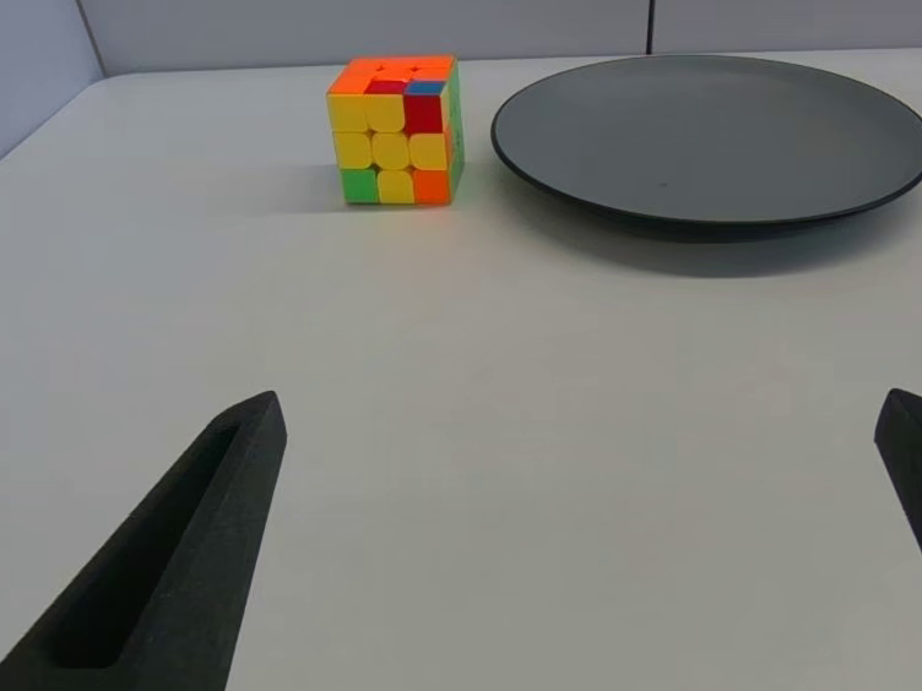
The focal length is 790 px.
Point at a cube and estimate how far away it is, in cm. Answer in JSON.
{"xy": [391, 96], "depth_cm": 37.0}
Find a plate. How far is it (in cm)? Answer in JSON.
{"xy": [697, 145], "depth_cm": 43.5}
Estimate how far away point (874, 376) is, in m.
0.29
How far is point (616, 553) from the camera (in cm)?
23.2
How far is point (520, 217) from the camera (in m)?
0.39
